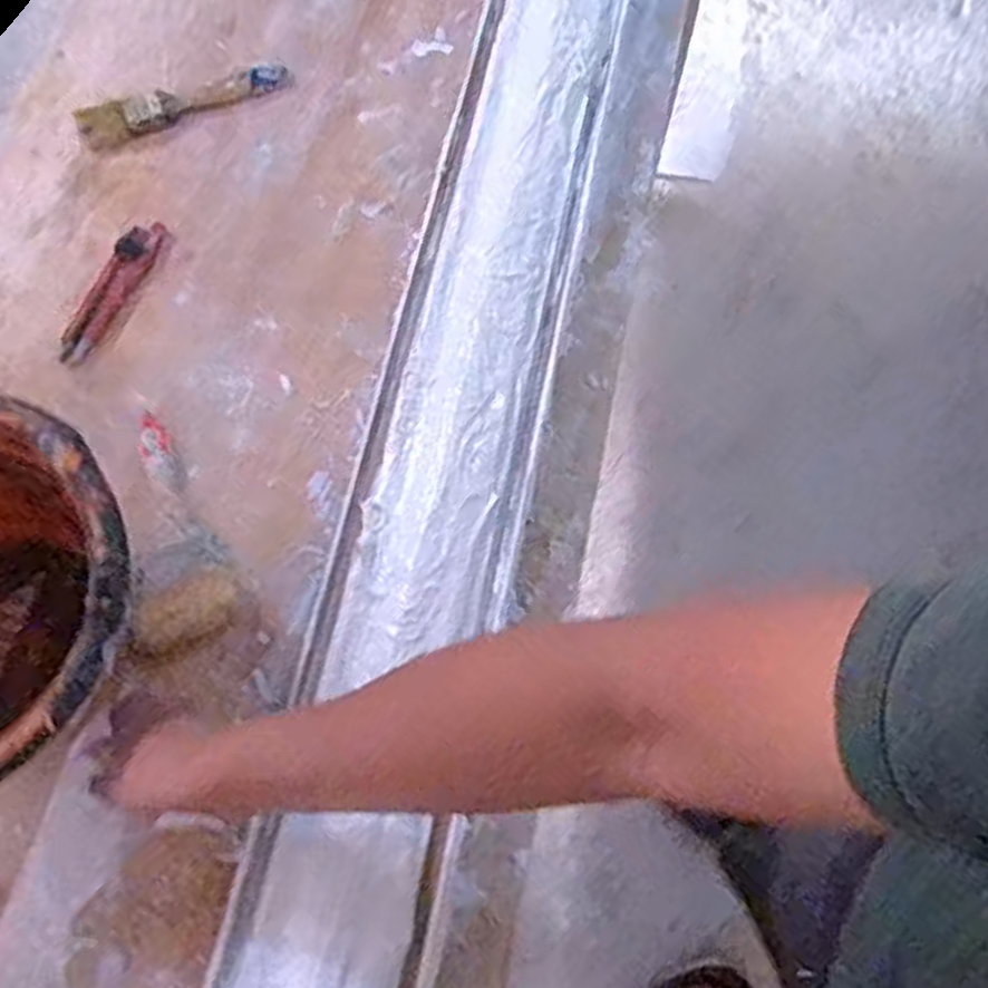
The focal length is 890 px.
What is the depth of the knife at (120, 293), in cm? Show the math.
Edges: (153, 222), (68, 365)
Physical size parallel to the image plane ≈ 14.2 cm
Size in the image = √((153 - 68)² + (365 - 222)²) = 166 px
Distance from the camera = focal length · physical size / size in the image = 890 · 14.2 / 166 = 76.1 cm
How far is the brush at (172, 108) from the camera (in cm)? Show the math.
Edges: (80, 134), (286, 67)
Physical size parallel to the image plane ≈ 20.2 cm
Size in the image = √((286 - 80)² + (134 - 67)²) = 217 px
Distance from the camera = focal length · physical size / size in the image = 890 · 20.2 / 217 = 82.8 cm
